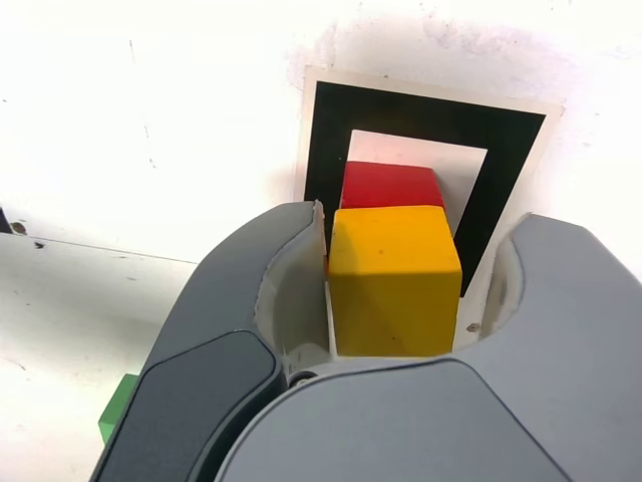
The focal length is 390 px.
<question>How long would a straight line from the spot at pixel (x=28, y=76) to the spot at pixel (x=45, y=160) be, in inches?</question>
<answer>Approx. 1.6 inches</answer>
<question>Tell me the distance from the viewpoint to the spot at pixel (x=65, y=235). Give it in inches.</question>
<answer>Approx. 8.9 inches</answer>
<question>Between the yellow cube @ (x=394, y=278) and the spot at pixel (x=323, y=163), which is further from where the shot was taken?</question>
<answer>The spot at pixel (x=323, y=163)</answer>
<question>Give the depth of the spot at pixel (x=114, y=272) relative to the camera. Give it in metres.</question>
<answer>Approx. 0.239 metres</answer>
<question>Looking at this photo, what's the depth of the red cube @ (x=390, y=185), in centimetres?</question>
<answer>Approx. 16.5 centimetres</answer>
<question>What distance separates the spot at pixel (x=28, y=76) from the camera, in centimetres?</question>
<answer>Approx. 17.4 centimetres</answer>
